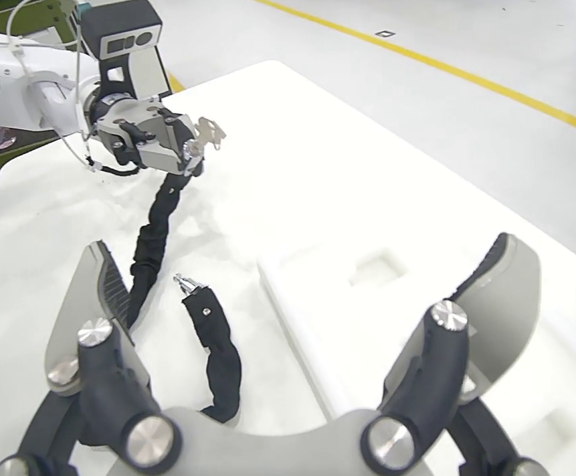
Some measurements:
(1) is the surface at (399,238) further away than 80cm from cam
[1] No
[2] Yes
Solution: 1
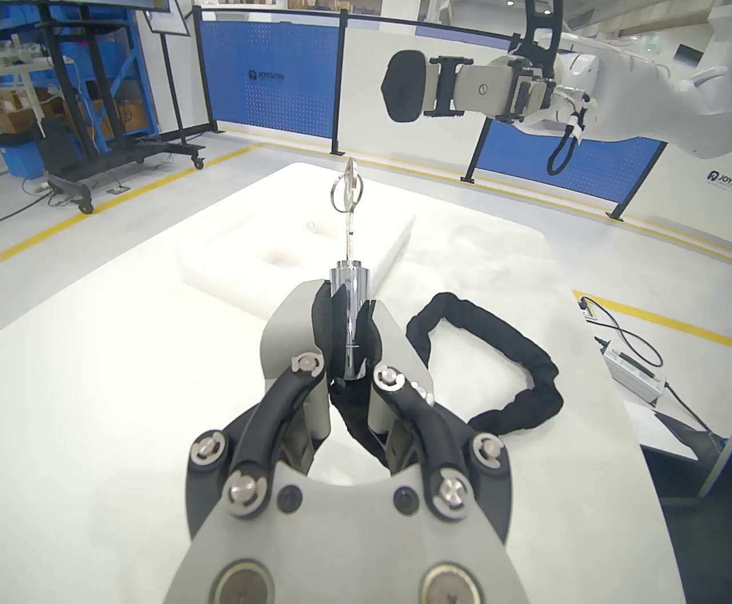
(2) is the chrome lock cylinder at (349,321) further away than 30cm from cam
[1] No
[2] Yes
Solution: 1
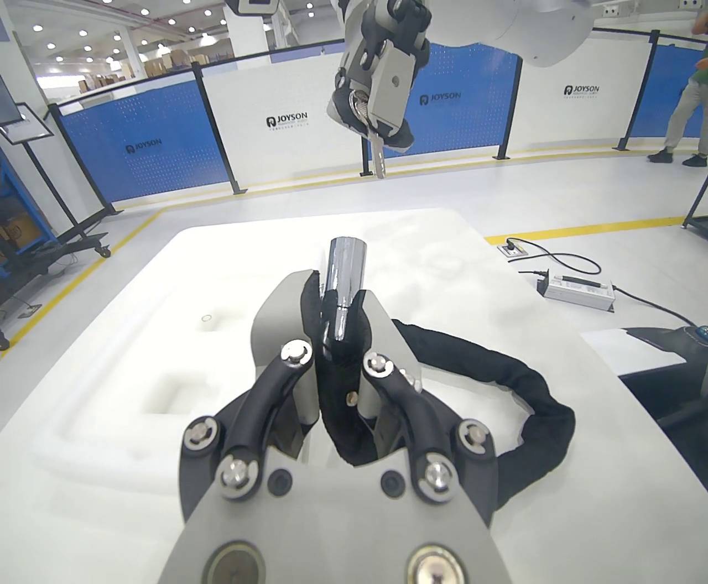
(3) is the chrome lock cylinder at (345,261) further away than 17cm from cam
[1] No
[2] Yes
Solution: 1
